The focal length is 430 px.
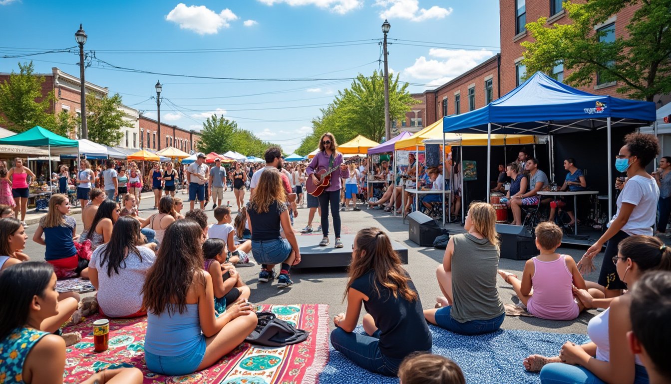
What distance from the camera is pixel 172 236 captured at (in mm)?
3150

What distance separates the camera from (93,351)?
383 centimetres

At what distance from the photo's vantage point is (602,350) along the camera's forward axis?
8.49ft

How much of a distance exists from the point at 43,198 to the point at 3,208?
12.7m

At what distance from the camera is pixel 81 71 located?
19016 mm

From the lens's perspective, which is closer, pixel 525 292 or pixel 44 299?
pixel 44 299

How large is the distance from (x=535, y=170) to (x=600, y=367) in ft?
26.5

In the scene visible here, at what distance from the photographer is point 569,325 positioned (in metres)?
4.38

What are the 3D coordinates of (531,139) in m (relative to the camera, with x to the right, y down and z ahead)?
(6.07, -1.63, 13.32)

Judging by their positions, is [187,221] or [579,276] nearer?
[187,221]

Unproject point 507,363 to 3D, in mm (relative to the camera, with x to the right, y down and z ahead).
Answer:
(1406, 1394, 3514)

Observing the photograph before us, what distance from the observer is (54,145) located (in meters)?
14.0

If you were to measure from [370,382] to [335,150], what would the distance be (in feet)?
15.4

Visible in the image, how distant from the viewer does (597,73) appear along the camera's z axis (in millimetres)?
12742

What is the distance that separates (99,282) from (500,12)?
2426cm

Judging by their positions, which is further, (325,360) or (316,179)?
(316,179)

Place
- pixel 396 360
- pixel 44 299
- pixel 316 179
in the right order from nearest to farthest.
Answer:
pixel 44 299 < pixel 396 360 < pixel 316 179

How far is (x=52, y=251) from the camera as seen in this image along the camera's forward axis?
19.9 ft

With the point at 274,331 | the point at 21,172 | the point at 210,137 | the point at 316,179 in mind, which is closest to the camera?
the point at 274,331

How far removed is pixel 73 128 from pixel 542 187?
28590 millimetres

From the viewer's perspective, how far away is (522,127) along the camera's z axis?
1136 centimetres

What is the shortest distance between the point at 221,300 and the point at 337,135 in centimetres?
3916

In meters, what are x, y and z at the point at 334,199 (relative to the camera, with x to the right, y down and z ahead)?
(-0.01, 0.12, 7.18)
